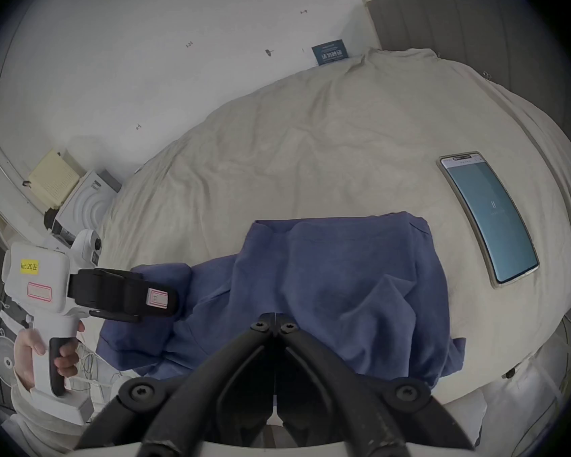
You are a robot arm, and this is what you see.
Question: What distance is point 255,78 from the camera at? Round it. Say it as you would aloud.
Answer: eighty-three centimetres

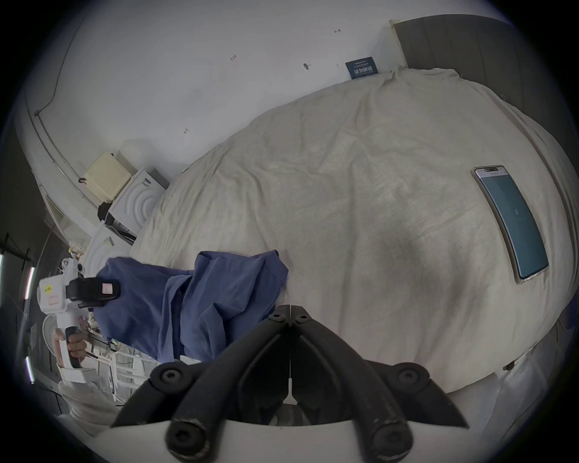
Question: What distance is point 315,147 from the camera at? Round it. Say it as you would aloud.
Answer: thirty-four centimetres

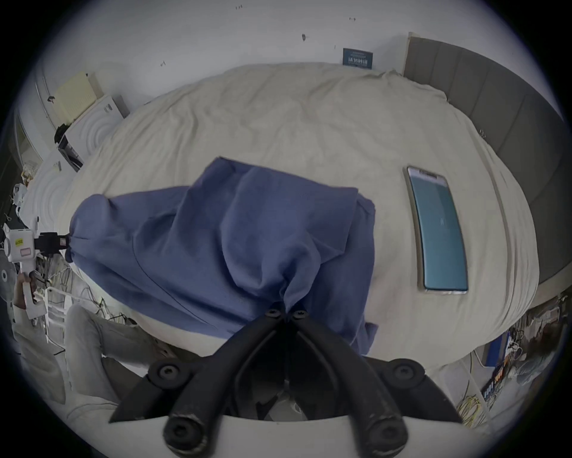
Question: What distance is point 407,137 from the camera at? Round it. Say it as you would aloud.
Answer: twenty-one centimetres

